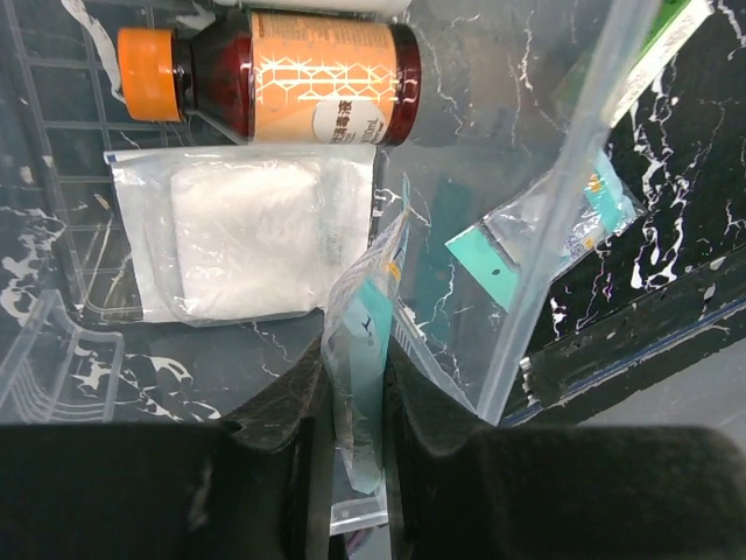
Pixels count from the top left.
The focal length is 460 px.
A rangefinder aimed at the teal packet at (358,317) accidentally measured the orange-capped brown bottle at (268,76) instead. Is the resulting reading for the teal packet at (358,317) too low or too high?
Too high.
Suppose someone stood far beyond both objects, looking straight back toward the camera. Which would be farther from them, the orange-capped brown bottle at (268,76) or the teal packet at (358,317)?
The teal packet.
